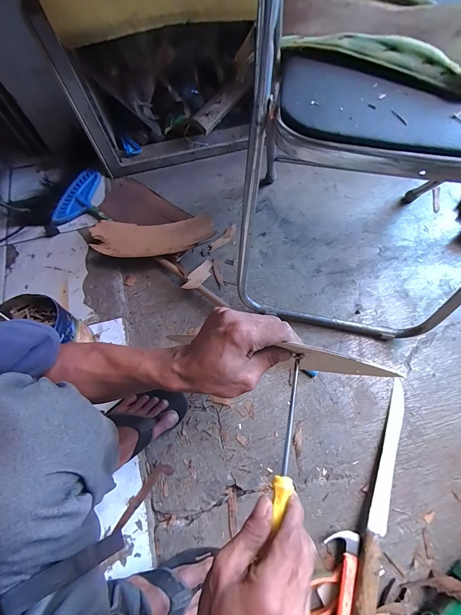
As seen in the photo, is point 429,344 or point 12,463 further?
point 429,344

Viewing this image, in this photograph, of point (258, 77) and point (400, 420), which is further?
point (400, 420)

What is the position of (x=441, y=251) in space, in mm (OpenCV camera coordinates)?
(560, -149, 756)

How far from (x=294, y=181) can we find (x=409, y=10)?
0.49 m

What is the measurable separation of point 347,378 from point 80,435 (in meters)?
0.56

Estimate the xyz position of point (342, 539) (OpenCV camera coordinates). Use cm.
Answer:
(20.2, 41.6, 51.2)

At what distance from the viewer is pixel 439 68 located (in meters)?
0.32

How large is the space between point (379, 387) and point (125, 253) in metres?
0.68

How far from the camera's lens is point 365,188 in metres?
0.85

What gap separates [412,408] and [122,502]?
2.043 ft

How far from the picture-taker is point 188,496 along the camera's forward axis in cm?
57.2

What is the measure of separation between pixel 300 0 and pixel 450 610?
0.97 metres

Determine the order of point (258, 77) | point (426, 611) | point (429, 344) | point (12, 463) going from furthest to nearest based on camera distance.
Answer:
point (429, 344) > point (426, 611) > point (258, 77) > point (12, 463)

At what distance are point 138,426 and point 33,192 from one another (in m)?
0.71

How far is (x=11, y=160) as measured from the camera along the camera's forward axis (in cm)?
86.2

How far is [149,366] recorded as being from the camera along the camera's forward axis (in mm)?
308

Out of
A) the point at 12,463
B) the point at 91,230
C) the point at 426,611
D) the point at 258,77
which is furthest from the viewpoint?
the point at 91,230

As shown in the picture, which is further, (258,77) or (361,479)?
(361,479)

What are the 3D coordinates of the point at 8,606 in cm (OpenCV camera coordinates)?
(-21.9, 29.4, 28.0)

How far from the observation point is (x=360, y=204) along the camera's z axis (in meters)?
0.83

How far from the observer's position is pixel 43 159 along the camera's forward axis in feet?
2.83

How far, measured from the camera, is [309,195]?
2.713 feet

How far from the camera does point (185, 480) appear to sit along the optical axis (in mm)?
580
